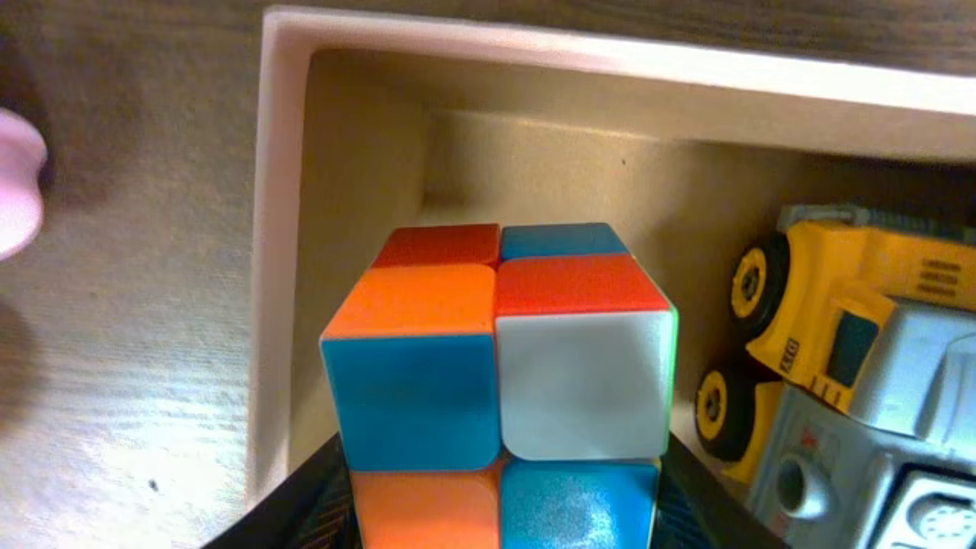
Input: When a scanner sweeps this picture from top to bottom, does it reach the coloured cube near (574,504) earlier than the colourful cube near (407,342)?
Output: no
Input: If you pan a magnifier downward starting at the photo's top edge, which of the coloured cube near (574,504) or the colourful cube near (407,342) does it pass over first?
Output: the colourful cube
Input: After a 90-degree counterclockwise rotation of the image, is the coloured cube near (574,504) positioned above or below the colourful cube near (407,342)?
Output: above
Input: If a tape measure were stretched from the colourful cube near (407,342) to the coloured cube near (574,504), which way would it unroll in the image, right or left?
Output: right
